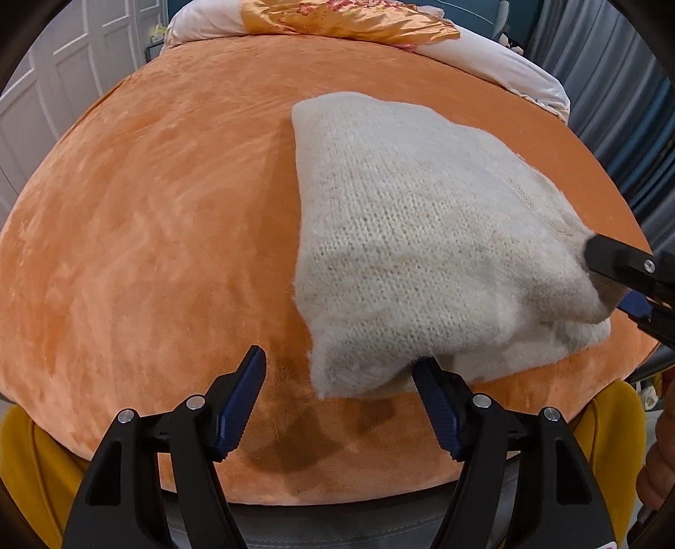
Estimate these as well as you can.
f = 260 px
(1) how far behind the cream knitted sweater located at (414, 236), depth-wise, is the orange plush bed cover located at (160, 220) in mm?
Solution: about 73mm
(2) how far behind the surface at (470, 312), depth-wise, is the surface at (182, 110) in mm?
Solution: about 166mm
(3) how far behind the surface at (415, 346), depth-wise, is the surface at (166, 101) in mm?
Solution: about 181mm
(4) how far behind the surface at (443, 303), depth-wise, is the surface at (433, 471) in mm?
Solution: about 29mm
